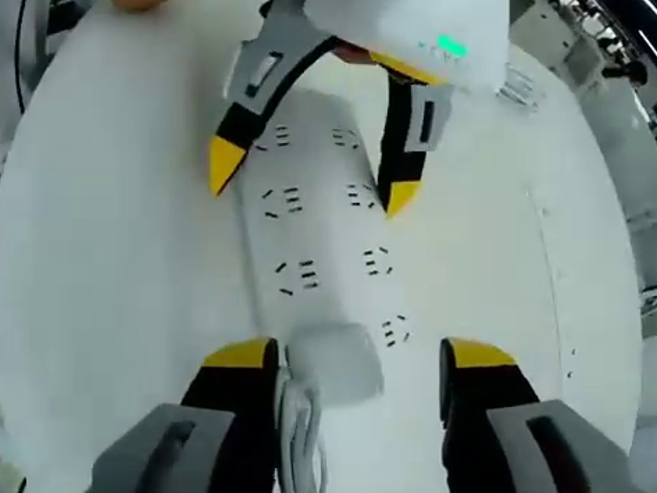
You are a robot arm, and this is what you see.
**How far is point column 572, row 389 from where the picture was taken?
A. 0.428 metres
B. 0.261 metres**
B.

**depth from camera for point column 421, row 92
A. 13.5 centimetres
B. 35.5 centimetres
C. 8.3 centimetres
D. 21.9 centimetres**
A.

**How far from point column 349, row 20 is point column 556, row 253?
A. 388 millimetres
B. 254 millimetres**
A.

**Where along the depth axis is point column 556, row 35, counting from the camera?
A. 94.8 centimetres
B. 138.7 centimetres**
B.

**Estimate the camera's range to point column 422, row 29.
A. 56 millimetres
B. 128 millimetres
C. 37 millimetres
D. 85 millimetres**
A.

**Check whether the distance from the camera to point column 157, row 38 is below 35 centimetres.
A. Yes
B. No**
A.

